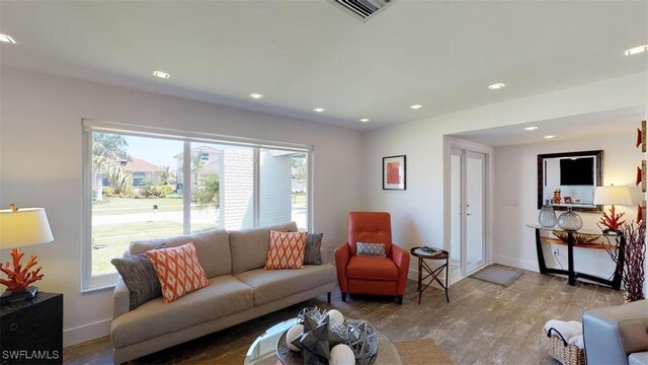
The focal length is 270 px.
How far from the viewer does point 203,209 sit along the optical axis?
10.7ft

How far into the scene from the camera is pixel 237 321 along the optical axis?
2449 mm

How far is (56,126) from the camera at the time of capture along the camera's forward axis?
238 cm

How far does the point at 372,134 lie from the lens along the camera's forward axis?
4711 millimetres

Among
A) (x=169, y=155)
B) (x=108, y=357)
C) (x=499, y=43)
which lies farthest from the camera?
(x=169, y=155)

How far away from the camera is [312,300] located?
3.29 meters

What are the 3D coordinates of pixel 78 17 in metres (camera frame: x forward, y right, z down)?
(1.55, -1.40, -0.94)

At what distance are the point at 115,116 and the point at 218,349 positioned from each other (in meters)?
2.37

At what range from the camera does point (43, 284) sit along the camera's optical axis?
7.61ft

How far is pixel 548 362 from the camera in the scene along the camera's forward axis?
85.1 inches

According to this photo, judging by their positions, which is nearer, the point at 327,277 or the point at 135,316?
the point at 135,316

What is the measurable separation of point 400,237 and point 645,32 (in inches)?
126

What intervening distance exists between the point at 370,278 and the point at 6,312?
9.73 feet

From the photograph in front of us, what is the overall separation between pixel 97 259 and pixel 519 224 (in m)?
5.88

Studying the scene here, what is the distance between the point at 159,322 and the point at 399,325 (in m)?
2.15

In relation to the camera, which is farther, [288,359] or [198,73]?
[198,73]

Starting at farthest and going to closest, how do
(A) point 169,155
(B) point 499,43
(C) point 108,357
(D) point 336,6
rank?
(A) point 169,155 > (C) point 108,357 > (B) point 499,43 > (D) point 336,6

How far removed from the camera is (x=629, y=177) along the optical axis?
12.0ft

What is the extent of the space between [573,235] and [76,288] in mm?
5994

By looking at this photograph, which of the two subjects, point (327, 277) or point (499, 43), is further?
point (327, 277)

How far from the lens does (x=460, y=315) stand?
295 cm

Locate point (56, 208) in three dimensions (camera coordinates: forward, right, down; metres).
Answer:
(2.38, -2.34, 0.23)

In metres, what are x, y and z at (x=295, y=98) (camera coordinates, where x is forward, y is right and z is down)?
(3.03, -0.32, -0.93)
